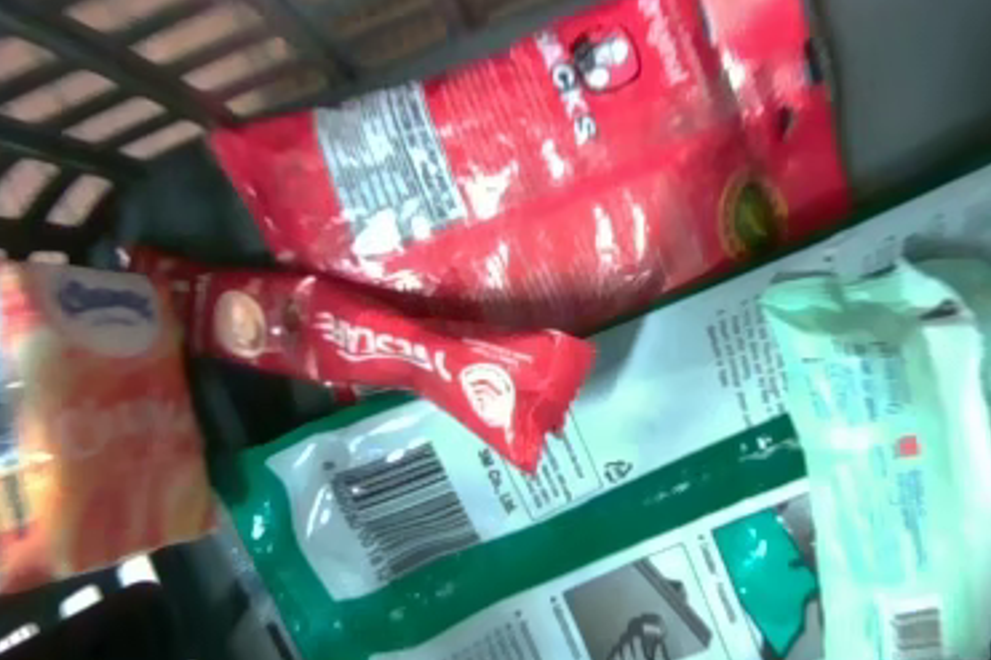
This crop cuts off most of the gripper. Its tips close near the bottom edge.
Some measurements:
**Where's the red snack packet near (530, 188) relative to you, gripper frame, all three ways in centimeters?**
left 1.2 centimetres, up 0.6 centimetres and forward 14.4 centimetres

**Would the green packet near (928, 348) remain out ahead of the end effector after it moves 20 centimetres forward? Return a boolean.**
false

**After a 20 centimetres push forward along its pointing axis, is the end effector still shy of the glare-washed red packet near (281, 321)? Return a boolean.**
false

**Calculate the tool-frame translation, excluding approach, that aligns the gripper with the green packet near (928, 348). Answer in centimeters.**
right 8.8 centimetres and down 2.9 centimetres

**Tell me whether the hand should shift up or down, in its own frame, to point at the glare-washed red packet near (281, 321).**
down

